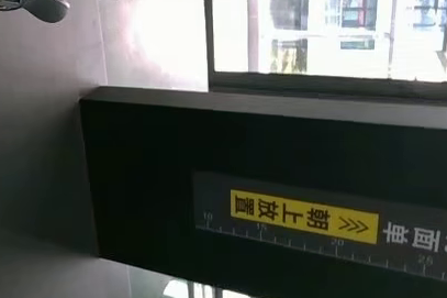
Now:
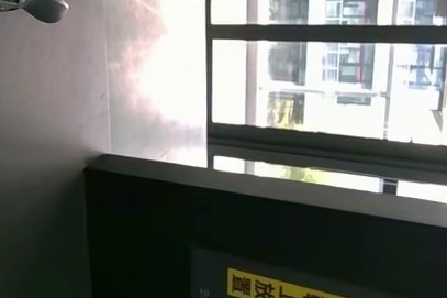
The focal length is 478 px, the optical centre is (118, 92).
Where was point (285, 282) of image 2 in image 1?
[288, 199]
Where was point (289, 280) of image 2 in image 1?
[293, 197]
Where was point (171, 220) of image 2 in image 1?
[172, 146]
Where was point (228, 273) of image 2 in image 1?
[231, 194]
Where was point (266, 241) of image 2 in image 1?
[268, 159]
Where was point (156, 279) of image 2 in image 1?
[159, 207]
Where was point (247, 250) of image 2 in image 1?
[249, 169]
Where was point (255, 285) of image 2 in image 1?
[258, 204]
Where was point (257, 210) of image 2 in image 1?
[258, 128]
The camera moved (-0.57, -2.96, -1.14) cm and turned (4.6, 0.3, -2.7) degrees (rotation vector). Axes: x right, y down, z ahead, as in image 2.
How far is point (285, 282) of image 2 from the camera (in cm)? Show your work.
Same point in image 1: (288, 199)
Lens distortion: small
Corrected for the turn = (288, 199) rotated by (-4.6, -0.3, 2.7) degrees = (283, 248)
Disparity in y = 248 - 282 = -34 px
Pixels from centre = 248 - 92 = 156 px
Depth = (focal length · move down - pixels from centre · move ahead) / disparity = (478 · (-2.96) - 156 · (-1.14)) / (-34) = (-1414.88 - (-177.84)) / (-34) = -1237.04 / (-34) = 36.4 cm
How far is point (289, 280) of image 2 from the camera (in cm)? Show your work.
Same point in image 1: (293, 197)
Lens distortion: small
Corrected for the turn = (293, 197) rotated by (-4.6, -0.3, 2.7) degrees = (288, 246)
Disparity in y = 246 - 280 = -34 px
Pixels from centre = 246 - 92 = 154 px
Depth = (focal length · move down - pixels from centre · move ahead) / disparity = (478 · (-2.96) - 154 · (-1.14)) / (-34) = (-1414.88 - (-175.56)) / (-34) = -1239.32 / (-34) = 36.5 cm
